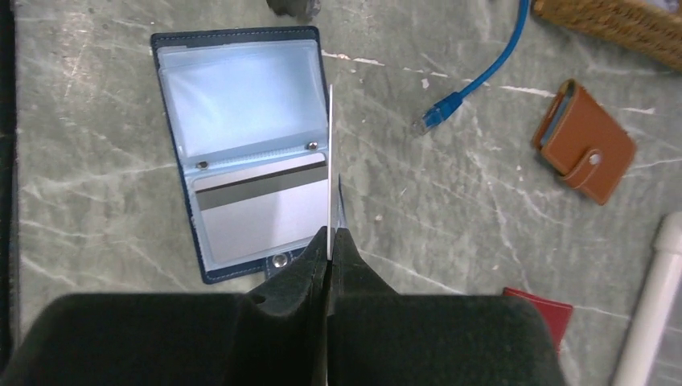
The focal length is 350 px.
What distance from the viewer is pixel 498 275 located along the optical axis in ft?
1.056

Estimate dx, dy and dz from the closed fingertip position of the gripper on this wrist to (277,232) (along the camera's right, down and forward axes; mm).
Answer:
(-40, 9, 82)

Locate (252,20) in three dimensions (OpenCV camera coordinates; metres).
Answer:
(-0.061, -0.110, 0.223)

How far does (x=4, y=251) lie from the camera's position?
193mm

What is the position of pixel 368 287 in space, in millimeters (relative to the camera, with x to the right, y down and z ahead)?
(5, 22, 81)

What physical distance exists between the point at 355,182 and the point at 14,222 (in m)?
0.206

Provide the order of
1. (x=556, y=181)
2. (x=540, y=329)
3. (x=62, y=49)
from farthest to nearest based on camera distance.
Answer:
(x=556, y=181)
(x=62, y=49)
(x=540, y=329)

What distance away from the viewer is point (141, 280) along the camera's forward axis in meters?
0.219

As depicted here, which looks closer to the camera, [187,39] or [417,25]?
[187,39]

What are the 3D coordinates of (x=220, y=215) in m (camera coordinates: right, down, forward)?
(-0.080, 0.015, 0.219)

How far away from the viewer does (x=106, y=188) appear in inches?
8.13

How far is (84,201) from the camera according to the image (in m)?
0.204

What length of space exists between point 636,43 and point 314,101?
30.8 centimetres

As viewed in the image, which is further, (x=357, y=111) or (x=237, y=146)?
(x=357, y=111)

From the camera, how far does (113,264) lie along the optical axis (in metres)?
0.212

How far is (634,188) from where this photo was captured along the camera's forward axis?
0.376 m

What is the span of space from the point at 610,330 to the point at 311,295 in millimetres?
457

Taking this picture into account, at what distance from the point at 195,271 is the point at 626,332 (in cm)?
47.1

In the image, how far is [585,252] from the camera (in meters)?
0.360

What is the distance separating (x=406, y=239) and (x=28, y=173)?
0.248 meters

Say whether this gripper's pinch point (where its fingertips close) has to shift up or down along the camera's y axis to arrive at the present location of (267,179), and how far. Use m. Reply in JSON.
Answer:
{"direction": "up", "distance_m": 0.026}

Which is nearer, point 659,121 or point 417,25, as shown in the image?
point 417,25

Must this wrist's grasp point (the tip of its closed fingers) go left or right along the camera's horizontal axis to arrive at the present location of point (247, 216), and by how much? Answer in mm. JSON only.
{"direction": "left", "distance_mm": 59}

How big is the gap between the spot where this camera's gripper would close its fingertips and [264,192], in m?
0.093

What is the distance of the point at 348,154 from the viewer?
0.258 metres

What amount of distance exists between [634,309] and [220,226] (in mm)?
465

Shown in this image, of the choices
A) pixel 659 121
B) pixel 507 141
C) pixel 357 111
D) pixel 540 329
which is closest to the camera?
pixel 540 329
